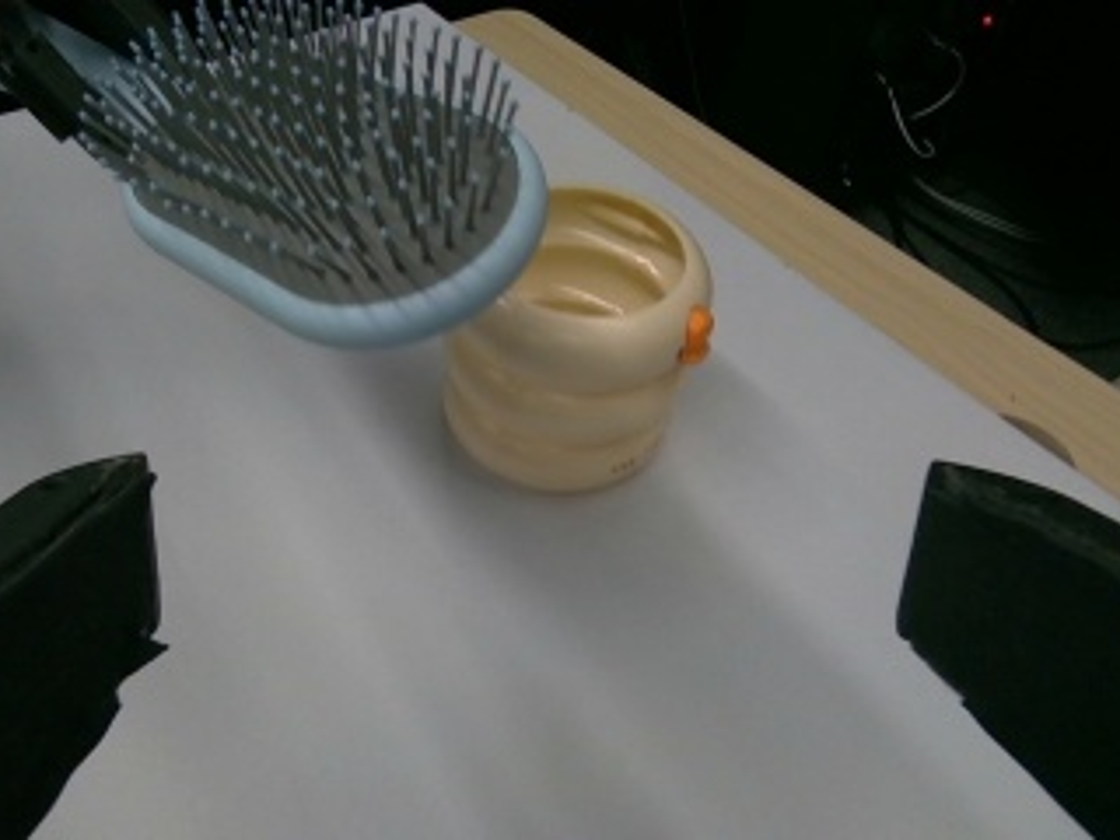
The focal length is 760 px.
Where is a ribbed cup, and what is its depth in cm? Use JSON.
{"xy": [575, 341], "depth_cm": 26.3}
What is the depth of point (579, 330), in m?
0.262
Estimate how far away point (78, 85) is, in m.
0.202
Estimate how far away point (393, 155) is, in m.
0.173
